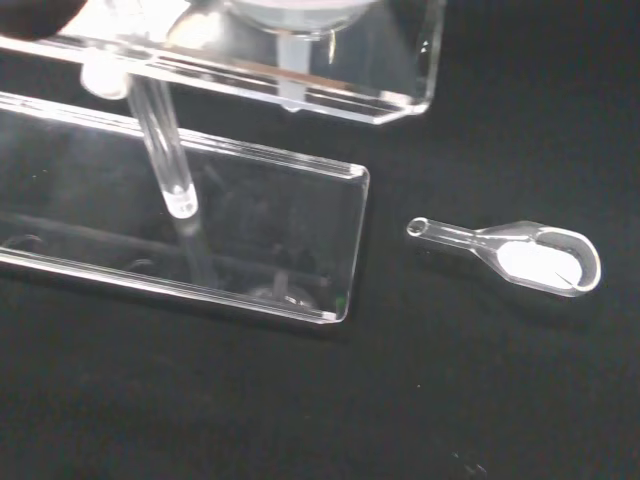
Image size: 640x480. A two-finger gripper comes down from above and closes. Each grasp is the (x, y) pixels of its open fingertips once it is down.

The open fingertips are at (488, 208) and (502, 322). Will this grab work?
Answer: No

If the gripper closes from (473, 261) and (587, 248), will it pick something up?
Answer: No

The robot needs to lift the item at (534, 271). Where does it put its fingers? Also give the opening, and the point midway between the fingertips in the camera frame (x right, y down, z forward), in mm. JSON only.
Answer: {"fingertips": [[522, 301], [542, 205]], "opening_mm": 62, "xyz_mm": [118, 6, 345]}

